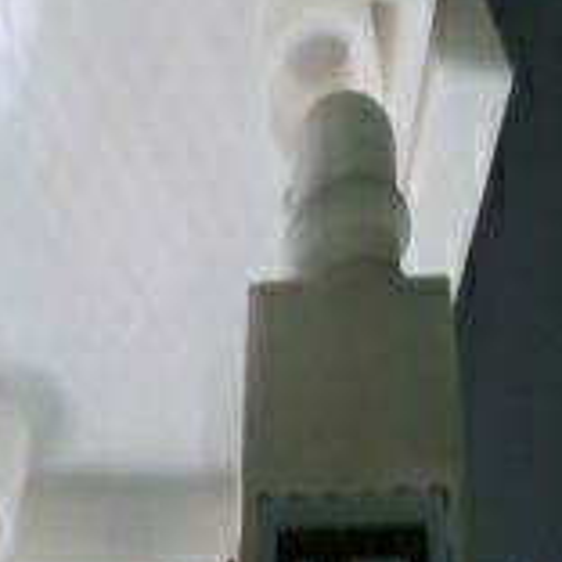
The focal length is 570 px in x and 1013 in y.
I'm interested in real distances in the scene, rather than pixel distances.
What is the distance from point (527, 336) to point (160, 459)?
0.167 m

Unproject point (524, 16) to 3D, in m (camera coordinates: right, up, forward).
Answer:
(0.079, 0.049, 0.185)

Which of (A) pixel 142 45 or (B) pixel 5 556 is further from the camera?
(B) pixel 5 556

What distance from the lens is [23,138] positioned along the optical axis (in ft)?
0.615

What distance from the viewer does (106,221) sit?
20.4 cm

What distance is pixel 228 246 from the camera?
0.701 ft

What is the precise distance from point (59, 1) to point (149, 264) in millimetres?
62

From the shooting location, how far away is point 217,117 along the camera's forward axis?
7.50 inches

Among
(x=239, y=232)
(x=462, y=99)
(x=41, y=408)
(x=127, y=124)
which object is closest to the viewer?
(x=462, y=99)

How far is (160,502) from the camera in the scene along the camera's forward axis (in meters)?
0.258

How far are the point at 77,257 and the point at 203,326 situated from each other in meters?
0.049

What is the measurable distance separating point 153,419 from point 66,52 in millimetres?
102

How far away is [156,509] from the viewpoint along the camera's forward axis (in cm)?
25.6

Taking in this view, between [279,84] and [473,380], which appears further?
[473,380]

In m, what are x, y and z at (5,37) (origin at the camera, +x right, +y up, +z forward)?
(-0.081, 0.040, 0.174)

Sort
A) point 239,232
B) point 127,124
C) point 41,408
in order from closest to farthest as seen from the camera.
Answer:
point 127,124 → point 239,232 → point 41,408

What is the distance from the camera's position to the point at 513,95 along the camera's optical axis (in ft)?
0.646

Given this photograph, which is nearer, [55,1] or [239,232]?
[55,1]

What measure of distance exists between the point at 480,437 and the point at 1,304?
21.2cm

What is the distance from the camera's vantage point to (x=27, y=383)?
23.3 cm

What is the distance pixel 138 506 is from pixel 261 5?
145mm

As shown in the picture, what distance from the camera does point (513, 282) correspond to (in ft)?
0.764

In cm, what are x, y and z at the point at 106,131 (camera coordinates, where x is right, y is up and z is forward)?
(-5.6, 2.7, 18.9)
